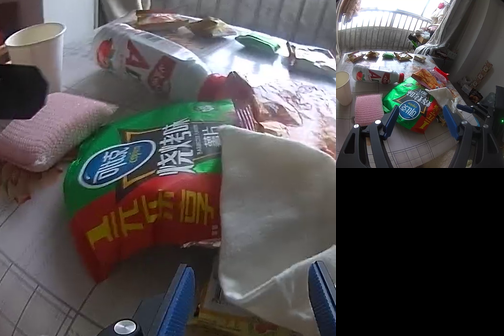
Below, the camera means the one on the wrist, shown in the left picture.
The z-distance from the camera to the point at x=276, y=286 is 112 mm.
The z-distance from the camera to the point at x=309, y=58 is 409 mm.
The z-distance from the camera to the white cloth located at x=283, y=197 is 141 mm.
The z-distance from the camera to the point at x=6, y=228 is 200 mm.
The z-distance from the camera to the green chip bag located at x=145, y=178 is 164 mm.
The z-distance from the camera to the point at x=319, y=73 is 411 mm.
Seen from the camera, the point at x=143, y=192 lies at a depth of 155 mm.
